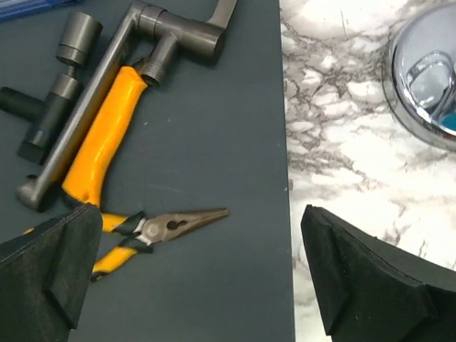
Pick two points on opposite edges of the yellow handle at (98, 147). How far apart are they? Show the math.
Physical span ≈ 11.6 cm
Endpoints: (78, 200), (131, 68)
Span in the image = √((131 - 78)² + (200 - 68)²) = 142 px
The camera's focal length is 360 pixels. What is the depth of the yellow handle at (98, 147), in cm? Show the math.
Distance = focal length × physical span / span in the image = 360 × 11.6 / 142 = 29.4 cm
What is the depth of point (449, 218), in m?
0.333
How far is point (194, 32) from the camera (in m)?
0.290
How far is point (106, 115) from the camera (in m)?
0.290
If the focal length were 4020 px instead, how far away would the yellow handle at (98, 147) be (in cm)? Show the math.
Distance = focal length × physical span / span in the image = 4020 × 11.6 / 142 = 328.4 cm
